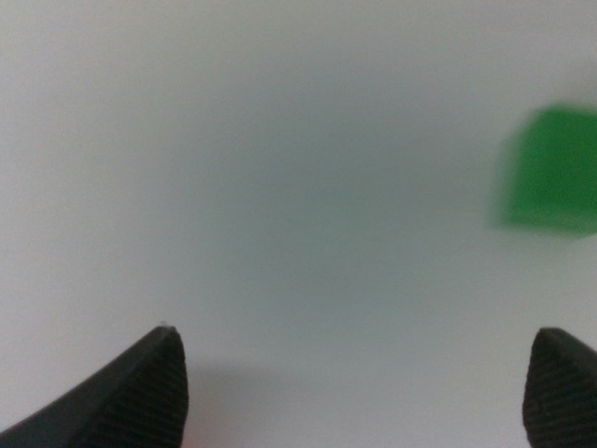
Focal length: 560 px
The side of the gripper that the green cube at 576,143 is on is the right.
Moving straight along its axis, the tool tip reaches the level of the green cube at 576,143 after 0.16 metres.
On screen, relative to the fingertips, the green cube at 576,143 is higher.
